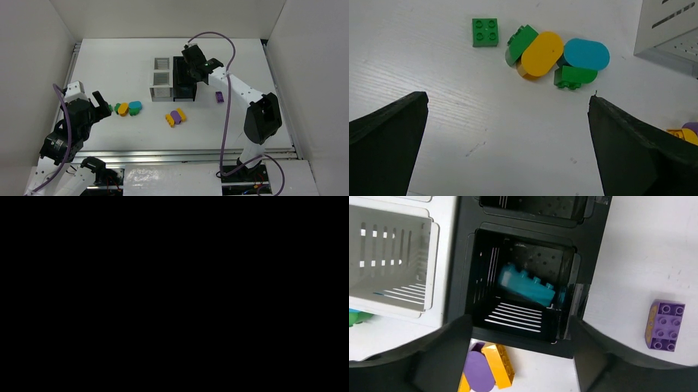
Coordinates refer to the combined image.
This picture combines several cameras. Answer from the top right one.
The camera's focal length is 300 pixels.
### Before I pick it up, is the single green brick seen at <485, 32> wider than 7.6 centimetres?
Nope

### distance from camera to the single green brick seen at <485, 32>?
37 centimetres

